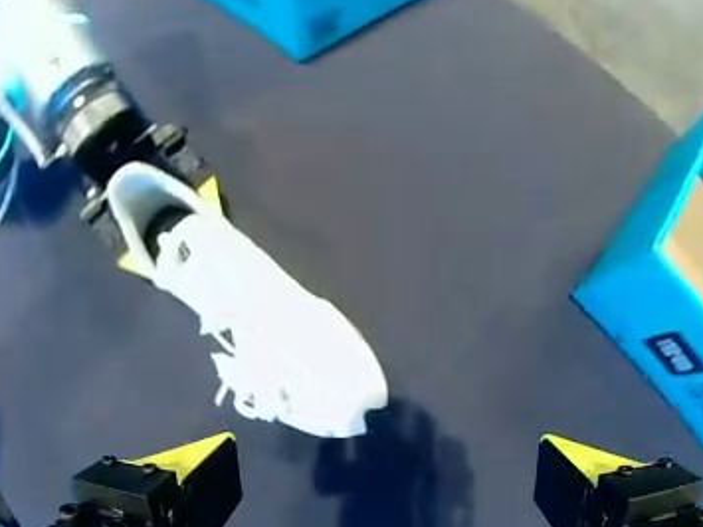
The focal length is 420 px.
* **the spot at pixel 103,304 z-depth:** 386 millimeters.
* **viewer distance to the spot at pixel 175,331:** 376 millimeters.
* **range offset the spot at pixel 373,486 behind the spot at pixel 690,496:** 274 millimeters.
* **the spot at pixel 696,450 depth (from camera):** 317 millimeters.
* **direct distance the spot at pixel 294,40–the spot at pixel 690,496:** 516 millimeters.
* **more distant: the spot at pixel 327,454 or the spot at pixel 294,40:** The spot at pixel 294,40.
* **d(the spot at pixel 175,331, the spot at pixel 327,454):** 185 millimeters.
